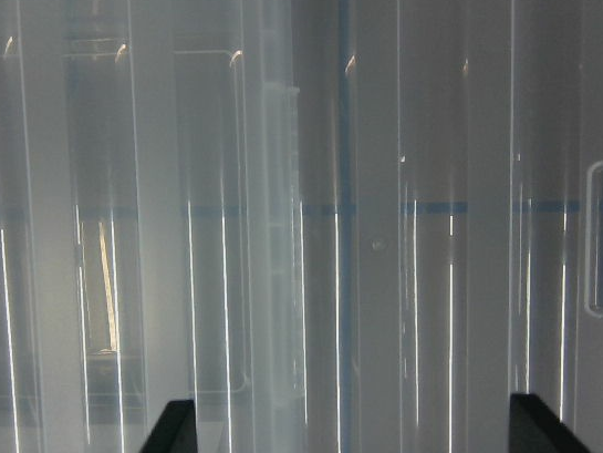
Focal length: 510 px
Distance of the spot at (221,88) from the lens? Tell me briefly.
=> Maybe 0.459 m.
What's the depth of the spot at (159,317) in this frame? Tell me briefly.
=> Close to 0.476 m.
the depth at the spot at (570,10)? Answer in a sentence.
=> It's roughly 0.453 m from the lens.
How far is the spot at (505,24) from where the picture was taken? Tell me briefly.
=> Looks like 0.455 m.
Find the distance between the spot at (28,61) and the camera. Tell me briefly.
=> Close to 0.456 m.
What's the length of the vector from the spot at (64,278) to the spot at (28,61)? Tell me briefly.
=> Somewhere around 0.195 m.
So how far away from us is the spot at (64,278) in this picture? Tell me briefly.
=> Depth: 0.473 m.
